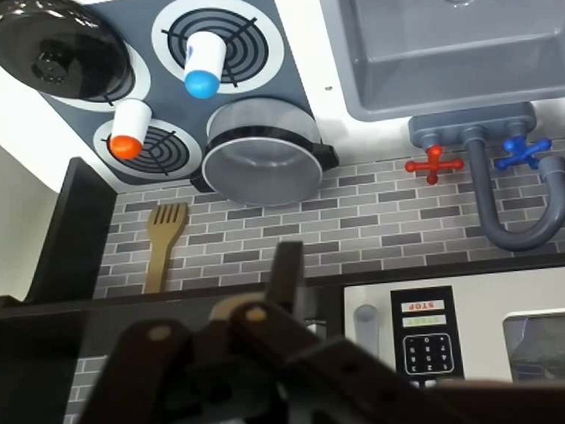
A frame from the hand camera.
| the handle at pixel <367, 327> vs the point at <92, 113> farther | The point at <92, 113>. |
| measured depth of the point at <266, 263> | 23.9 in. |
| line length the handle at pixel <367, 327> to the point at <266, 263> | 9.2 in. |
